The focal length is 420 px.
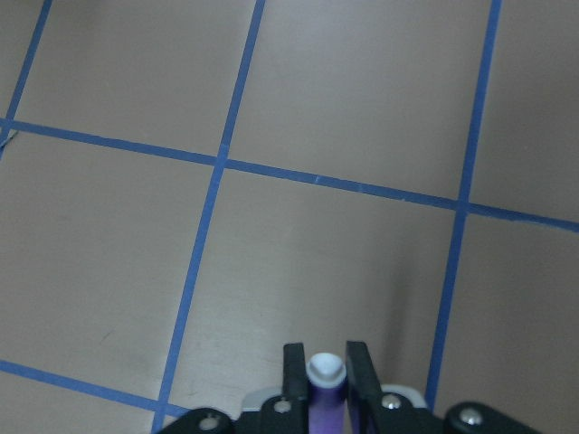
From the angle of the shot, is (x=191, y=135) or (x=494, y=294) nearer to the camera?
(x=494, y=294)

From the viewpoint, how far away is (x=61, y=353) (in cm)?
40.5

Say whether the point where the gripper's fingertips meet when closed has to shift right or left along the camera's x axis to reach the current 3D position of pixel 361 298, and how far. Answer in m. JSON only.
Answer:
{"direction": "right", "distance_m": 0.053}

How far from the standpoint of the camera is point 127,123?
17.33 inches

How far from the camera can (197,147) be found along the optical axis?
431 mm

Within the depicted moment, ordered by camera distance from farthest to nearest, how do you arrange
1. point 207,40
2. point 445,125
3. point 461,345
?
1. point 207,40
2. point 445,125
3. point 461,345

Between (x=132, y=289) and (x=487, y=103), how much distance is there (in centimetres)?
39.9

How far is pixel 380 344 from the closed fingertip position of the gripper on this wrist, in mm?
246

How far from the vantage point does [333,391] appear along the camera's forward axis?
5.52 inches

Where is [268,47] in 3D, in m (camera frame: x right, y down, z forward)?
(-0.027, -0.180, 0.445)

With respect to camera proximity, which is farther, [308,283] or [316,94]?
[316,94]

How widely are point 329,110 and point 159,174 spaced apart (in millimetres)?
186

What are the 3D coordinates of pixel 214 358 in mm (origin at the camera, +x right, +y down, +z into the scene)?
(-74, 135, 395)

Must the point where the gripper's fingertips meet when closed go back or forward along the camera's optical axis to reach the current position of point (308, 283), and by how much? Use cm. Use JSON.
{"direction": "forward", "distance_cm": 24.1}

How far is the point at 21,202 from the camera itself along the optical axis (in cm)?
43.3

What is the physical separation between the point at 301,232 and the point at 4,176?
1.045 ft

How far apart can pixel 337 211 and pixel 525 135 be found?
7.88 inches

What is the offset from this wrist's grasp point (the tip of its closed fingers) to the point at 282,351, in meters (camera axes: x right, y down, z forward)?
(-0.022, 0.068, 0.232)

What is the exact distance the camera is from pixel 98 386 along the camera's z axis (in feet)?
1.305

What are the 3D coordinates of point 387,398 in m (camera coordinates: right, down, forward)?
(0.026, 0.050, 0.115)

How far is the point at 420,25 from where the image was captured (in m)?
0.438

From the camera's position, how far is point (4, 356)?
408 millimetres

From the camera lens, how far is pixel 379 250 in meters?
0.403

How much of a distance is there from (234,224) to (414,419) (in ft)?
1.066

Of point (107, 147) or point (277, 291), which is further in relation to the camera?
point (107, 147)

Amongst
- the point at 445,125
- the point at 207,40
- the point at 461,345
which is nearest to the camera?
the point at 461,345

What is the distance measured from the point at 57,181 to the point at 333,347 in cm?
32.7
